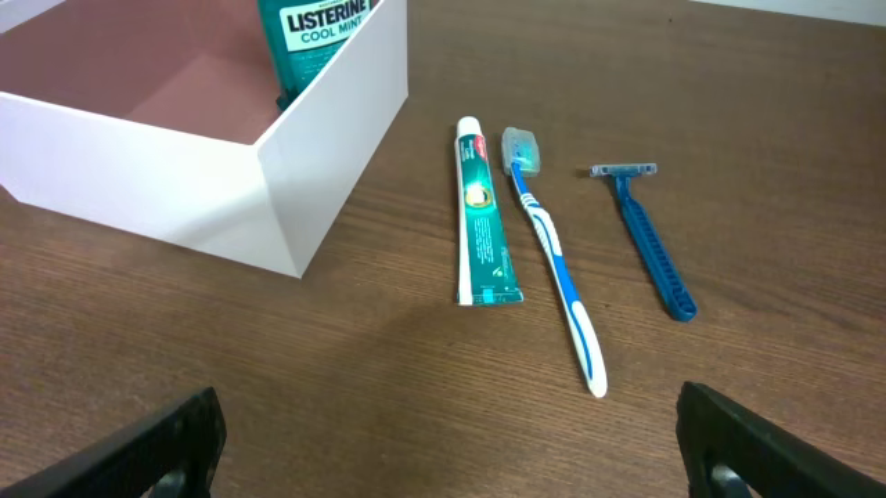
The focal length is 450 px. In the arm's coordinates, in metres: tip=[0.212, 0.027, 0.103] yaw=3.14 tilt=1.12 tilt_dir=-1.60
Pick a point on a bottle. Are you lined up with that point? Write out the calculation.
Bottle: pixel (309, 26)
Going straight down, the gripper lands: below the picture
Gap right in the picture ≈ -0.074 m
Gap up in the picture ≈ 0.226 m
Picture right, in the arm's axes = (cos(yaw), sin(yaw)) = (cos(3.14), sin(3.14)) = (-1.000, 0.002)
Picture up, in the arm's axes = (-sin(yaw), cos(yaw)) = (-0.002, -1.000)
Move = gap right × picture right + gap up × picture up = -0.074 × (-1.000, 0.002) + 0.226 × (-0.002, -1.000) = (0.074, -0.226) m
New position = tip + move = (0.212, 0.027) + (0.074, -0.226) = (0.286, -0.199) m
Length of the move = √(0.074² + (-0.226)²) = 0.238 m
Lined up (within 0.02 m)? 0.238 ≥ 0.02, so no
